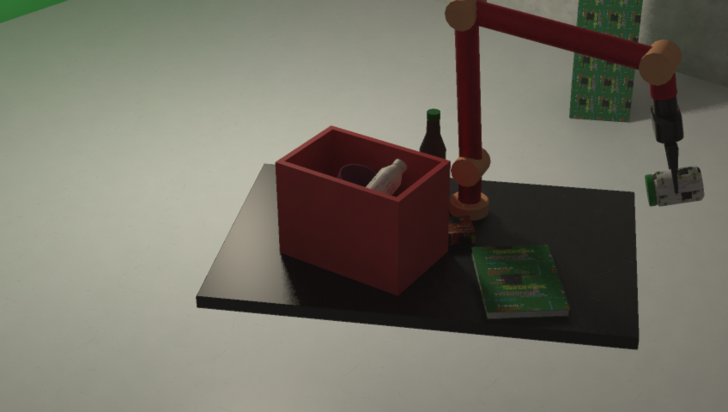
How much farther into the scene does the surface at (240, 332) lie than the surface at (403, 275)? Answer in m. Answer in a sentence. The surface at (240, 332) is 0.96 metres farther back.
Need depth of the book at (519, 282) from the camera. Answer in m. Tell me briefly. Depth: 2.50 metres.
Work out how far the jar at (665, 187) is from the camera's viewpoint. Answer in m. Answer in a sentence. The depth is 2.49 metres.
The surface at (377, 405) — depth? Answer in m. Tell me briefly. Looks like 3.17 metres.
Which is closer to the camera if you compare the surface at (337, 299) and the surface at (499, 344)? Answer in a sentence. That's the surface at (337, 299).
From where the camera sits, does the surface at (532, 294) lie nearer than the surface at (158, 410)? Yes
